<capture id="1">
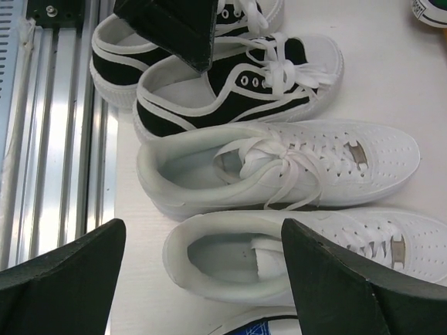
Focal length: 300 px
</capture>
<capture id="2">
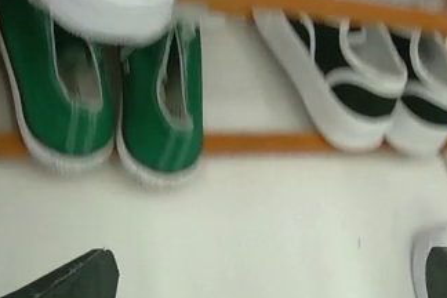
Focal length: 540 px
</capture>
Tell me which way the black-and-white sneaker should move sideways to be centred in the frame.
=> left
